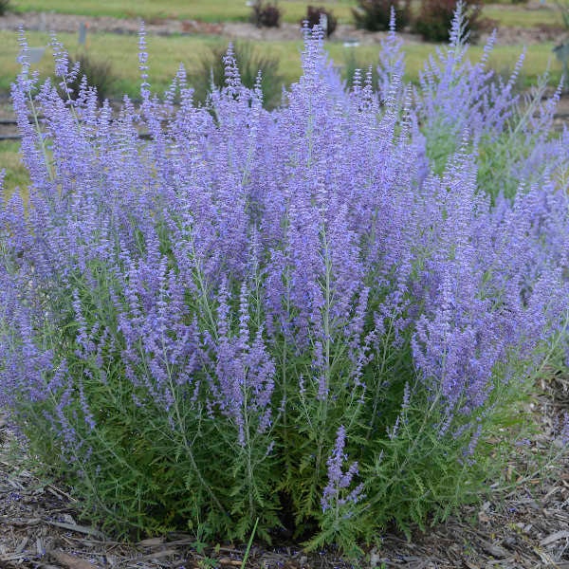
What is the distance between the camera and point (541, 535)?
12.0 ft

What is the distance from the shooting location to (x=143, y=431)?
2957mm

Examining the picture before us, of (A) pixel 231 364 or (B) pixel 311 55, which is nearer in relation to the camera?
(A) pixel 231 364

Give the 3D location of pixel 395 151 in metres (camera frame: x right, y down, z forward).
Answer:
(0.58, -0.69, 3.80)

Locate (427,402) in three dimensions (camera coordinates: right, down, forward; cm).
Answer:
(57, 47, 296)

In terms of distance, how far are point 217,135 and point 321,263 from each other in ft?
4.40

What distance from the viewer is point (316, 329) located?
9.16 feet

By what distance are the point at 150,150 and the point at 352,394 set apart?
1.73 meters

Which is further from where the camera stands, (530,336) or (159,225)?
(159,225)

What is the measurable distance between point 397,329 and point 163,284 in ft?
3.45

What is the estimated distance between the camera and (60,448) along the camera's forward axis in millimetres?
3242

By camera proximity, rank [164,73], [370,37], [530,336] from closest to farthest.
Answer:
[530,336] → [164,73] → [370,37]

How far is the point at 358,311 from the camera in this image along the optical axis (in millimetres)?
2902

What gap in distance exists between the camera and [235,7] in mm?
27625

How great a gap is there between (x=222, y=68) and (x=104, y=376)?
29.5ft

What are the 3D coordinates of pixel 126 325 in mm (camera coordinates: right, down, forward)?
(-583, 152, 2723)

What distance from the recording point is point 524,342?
3.19m

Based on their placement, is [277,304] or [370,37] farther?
[370,37]

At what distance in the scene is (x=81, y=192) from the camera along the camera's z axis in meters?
3.37

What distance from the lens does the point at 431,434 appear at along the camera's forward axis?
9.59 feet

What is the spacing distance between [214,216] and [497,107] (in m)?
4.77

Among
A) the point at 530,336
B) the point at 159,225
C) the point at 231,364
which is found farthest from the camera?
the point at 159,225

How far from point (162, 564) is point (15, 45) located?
1696 cm
